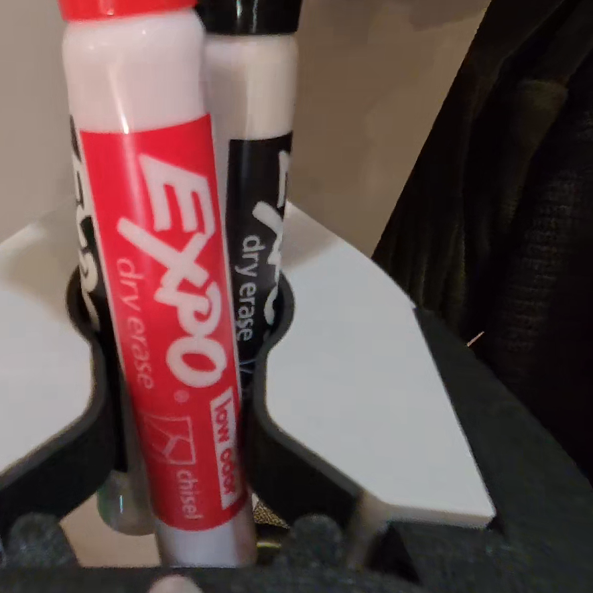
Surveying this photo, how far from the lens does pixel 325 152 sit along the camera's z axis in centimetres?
21.7

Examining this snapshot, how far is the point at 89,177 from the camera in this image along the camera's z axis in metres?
0.061

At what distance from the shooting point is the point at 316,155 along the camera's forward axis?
0.708ft

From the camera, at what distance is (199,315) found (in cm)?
7.1

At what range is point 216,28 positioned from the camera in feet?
0.226

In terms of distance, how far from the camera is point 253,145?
76 mm

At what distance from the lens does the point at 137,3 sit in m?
0.051

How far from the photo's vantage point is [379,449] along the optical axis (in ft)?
0.247
